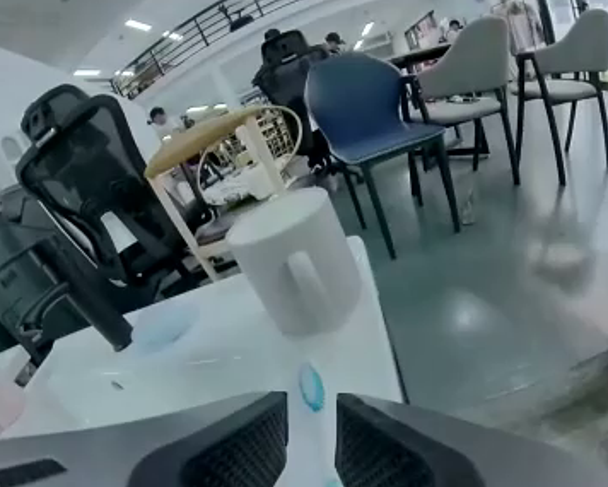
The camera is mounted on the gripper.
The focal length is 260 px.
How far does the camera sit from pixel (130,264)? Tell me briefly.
Depth: 96.4 cm.
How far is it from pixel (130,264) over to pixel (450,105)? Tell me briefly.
I'd say 154.7 cm.
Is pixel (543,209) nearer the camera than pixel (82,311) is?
no
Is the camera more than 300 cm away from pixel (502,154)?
no
